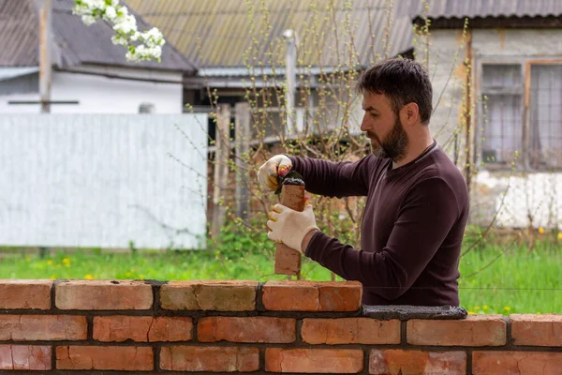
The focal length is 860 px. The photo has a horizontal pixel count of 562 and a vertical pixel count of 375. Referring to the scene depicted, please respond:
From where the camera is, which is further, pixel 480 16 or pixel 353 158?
pixel 480 16

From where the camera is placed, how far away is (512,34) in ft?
29.1

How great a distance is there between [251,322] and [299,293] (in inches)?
6.4

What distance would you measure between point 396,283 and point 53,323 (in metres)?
0.99

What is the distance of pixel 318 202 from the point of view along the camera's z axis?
4.68 metres

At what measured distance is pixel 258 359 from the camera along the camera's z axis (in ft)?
8.04

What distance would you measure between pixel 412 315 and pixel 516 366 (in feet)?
1.06

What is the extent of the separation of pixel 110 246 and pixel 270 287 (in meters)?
5.93

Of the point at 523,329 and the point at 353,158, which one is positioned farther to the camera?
the point at 353,158

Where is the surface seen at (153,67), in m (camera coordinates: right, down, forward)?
(-1.94, -1.82, 13.09)

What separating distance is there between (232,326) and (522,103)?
7.09 meters

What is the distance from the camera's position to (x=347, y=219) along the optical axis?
16.7ft

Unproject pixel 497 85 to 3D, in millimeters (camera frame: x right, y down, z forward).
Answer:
(2238, -1049, 8922)

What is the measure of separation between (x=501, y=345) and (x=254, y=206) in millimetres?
4680

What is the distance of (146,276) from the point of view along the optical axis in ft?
21.4

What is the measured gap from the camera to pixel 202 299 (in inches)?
96.0

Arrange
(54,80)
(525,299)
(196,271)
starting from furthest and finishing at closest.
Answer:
(54,80), (196,271), (525,299)

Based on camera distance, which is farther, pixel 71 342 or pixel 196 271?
pixel 196 271

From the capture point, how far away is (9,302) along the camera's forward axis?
8.18 ft

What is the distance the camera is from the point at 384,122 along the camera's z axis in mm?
2504

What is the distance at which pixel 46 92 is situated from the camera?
9453 mm

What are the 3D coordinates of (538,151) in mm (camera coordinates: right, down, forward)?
(2612, -366, 8781)

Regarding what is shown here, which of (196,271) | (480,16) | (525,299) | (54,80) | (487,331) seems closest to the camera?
(487,331)
